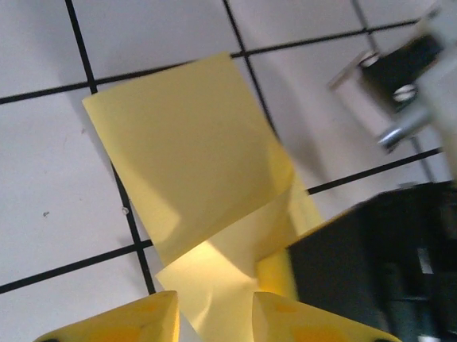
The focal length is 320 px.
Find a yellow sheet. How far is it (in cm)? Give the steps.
Position in the image: (221, 200)
Edge pixels: (155, 245), (302, 183)
Apparent span = √((302 − 155)² + (245 − 183)²) = 160 px
True span ≈ 9.7 cm
Depth = focal length × true span / apparent span = 320 × 9.7 / 160 = 19.4 cm
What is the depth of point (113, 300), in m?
0.17
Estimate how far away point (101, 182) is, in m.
0.17
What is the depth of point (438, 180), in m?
0.22
